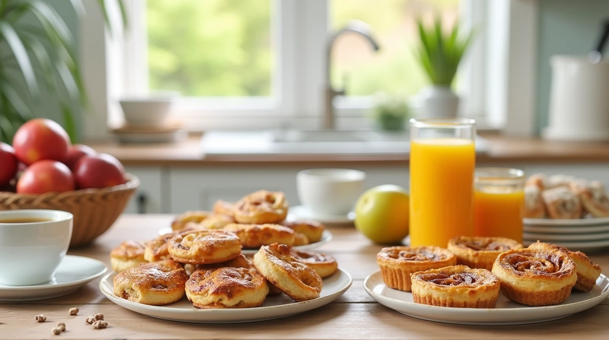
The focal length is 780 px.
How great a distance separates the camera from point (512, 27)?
3.11m

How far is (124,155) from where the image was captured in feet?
8.52

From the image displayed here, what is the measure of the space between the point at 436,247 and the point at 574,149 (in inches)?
66.4

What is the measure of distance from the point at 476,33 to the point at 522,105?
364 mm

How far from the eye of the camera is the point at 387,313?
103 centimetres

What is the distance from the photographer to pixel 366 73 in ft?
11.0

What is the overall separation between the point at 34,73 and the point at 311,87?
3.71ft

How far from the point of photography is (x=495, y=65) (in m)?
3.28

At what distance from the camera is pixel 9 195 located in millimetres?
1353

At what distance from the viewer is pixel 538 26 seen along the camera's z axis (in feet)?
10.3

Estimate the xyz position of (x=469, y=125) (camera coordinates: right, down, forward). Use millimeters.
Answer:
(266, -72, 1258)

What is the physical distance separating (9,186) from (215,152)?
1.16 m

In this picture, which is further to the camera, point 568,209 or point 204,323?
point 568,209

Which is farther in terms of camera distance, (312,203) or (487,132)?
(487,132)

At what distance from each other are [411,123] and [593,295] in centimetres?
40

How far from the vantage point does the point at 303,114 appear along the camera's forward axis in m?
3.36

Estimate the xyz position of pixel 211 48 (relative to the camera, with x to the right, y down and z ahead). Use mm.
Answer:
(-399, -520, 3312)

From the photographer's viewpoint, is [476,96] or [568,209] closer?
[568,209]

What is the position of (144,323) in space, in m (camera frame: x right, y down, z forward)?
(-0.21, 0.20, 0.99)

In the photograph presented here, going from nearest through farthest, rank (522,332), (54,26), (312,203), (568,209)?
(522,332) → (568,209) → (312,203) → (54,26)

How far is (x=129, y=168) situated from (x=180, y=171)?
17cm

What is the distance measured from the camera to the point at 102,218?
141cm

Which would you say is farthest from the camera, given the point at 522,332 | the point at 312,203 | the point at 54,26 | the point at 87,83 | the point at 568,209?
the point at 87,83
